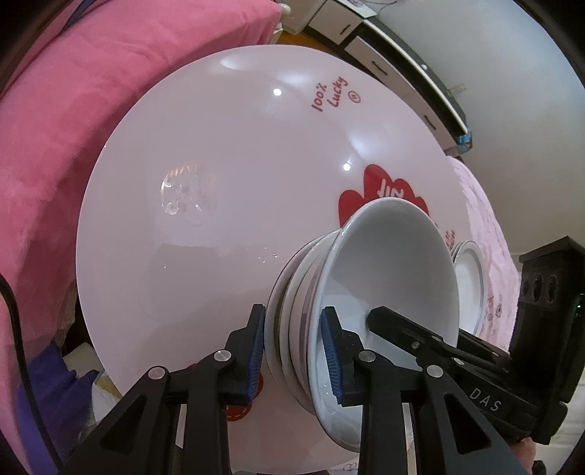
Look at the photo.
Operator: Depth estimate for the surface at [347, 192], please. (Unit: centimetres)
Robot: 21.2 cm.
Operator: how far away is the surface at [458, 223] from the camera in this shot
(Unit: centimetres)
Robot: 30.7 cm.
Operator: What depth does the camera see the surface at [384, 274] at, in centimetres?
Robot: 16.0 cm.
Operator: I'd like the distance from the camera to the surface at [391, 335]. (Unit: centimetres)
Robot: 15.1 cm.
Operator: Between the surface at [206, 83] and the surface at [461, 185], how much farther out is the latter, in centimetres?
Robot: 46.2 cm.
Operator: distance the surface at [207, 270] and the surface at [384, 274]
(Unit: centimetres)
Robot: 13.1 cm.
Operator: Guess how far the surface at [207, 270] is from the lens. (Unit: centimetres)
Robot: 15.7 cm.
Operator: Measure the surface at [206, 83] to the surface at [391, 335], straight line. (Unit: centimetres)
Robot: 25.4 cm.
